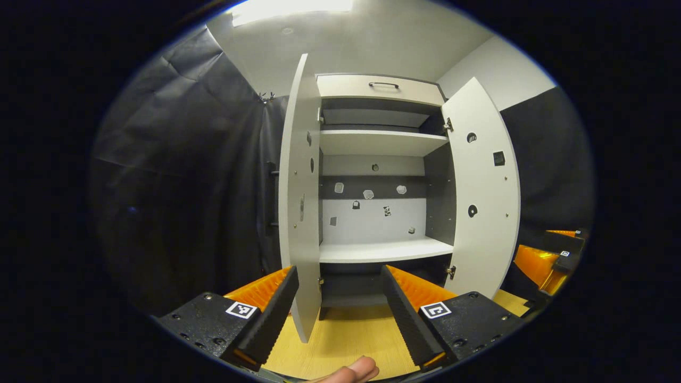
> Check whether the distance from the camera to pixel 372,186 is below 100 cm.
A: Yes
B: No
A
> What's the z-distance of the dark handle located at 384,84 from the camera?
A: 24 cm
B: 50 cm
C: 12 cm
B
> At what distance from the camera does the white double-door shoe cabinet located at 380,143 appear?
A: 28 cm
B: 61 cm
B
